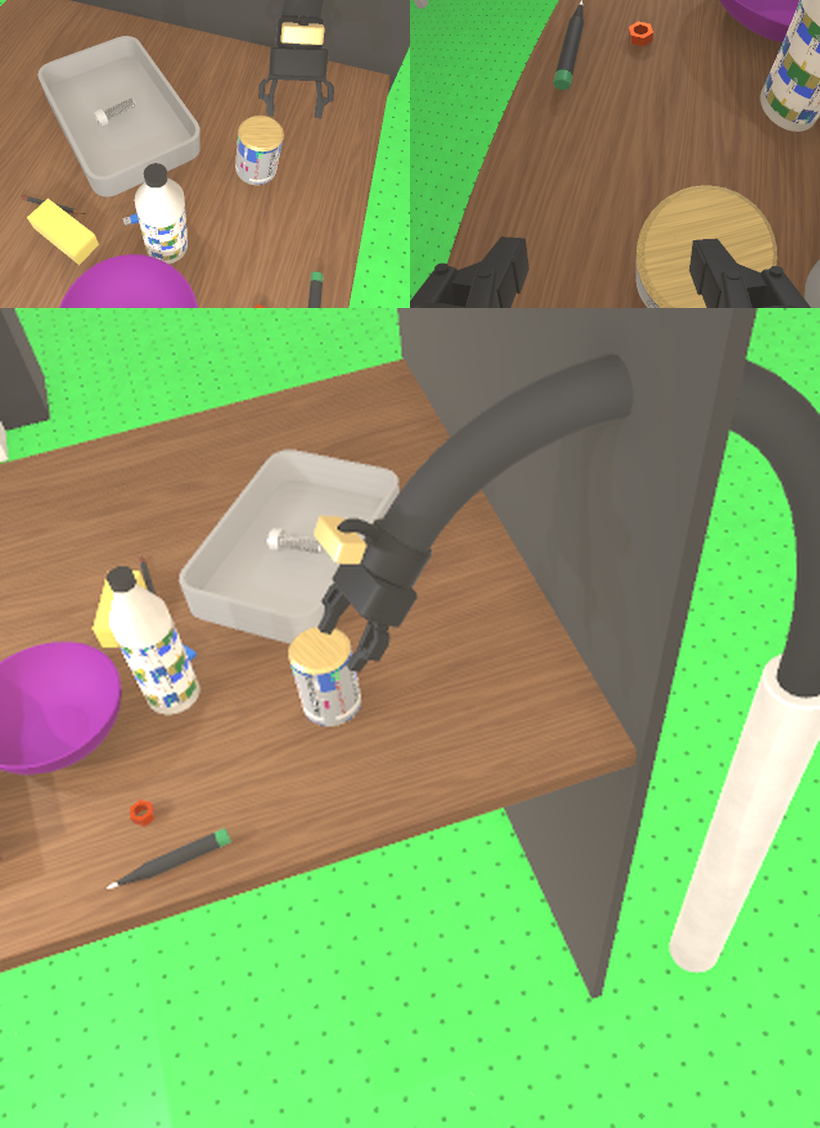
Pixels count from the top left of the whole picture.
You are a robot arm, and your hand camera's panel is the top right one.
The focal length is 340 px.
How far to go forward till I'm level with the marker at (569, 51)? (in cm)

~25.7 centimeters

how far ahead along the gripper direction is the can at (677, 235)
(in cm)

~3.6 centimeters

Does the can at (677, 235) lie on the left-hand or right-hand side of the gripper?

Right

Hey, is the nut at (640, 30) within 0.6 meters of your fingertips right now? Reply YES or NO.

YES

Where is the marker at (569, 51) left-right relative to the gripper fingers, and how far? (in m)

0.044 meters to the left

